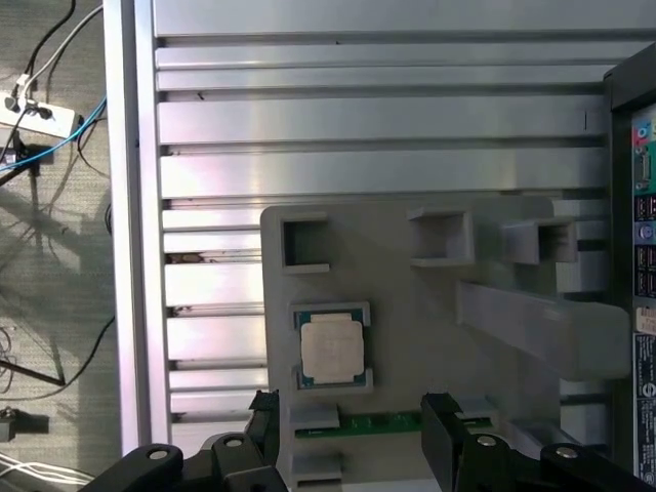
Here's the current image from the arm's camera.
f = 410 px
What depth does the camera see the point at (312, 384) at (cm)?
28.5
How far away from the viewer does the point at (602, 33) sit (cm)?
30.4
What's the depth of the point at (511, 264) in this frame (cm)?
29.9
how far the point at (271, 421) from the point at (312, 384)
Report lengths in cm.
16.6
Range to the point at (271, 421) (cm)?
12.5
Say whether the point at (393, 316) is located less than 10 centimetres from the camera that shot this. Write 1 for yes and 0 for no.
0
